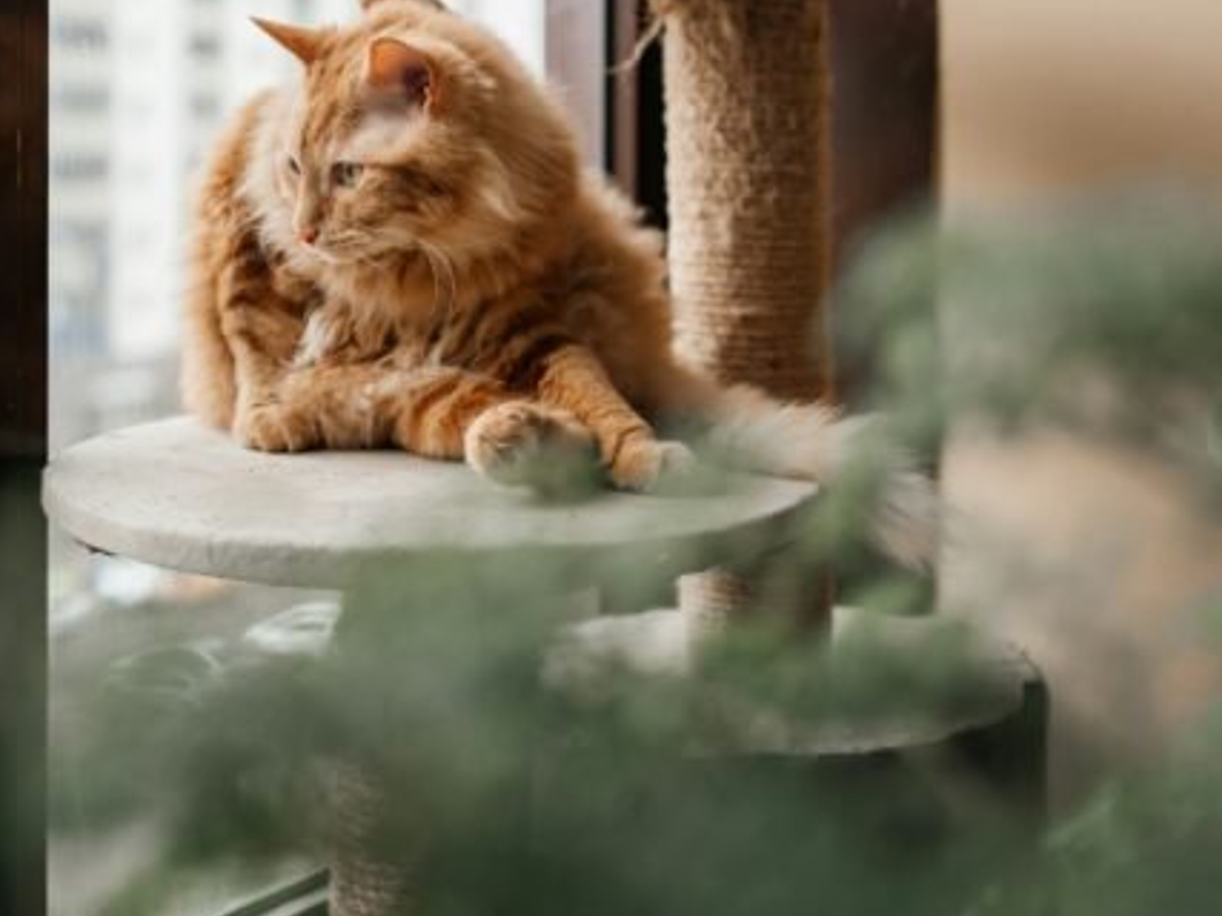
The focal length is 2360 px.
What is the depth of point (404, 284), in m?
1.11
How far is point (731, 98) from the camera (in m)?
1.25
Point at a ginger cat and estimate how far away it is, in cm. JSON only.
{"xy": [430, 267], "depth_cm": 111.5}
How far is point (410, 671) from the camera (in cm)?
47.3
